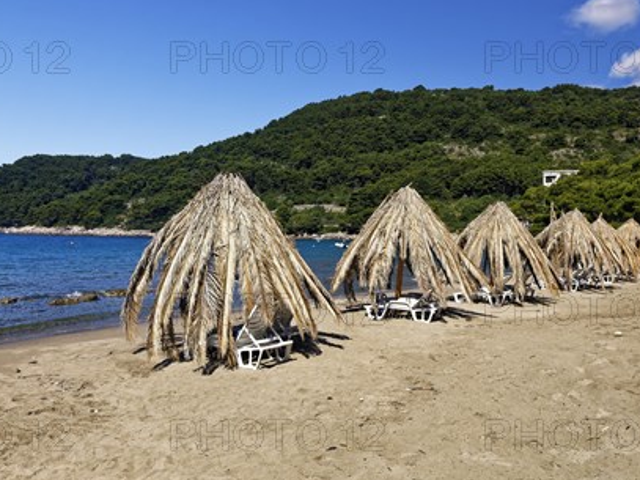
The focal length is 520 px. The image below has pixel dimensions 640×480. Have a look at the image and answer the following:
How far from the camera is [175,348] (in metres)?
9.95

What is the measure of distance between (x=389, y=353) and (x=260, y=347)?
263 cm

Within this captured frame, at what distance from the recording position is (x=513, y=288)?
53.9 ft

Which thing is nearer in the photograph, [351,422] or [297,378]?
[351,422]

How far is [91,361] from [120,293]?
50.3ft

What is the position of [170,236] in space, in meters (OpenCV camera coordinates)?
(-2.80, -0.06, 9.74)

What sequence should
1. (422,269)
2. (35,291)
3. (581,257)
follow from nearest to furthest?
(422,269) < (581,257) < (35,291)

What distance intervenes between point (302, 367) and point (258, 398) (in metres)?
1.71

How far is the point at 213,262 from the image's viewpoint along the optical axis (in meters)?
9.25

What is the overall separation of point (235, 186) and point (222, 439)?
488cm

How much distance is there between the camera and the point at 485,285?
509 inches

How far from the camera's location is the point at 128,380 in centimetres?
910

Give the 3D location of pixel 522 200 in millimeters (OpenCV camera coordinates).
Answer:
(20245, -3929, 51511)

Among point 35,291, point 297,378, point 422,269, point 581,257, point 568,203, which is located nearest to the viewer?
point 297,378

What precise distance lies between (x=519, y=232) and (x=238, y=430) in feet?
36.7

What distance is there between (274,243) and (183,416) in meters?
3.43

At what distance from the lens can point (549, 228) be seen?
1931 centimetres

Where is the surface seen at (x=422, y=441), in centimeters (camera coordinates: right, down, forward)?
(116, 228, 592)

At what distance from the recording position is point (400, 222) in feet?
42.0

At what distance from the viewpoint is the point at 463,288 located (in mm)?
12532

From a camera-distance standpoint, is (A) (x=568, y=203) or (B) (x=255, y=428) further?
(A) (x=568, y=203)

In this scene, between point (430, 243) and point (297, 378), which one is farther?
point (430, 243)

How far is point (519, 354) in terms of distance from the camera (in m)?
9.58
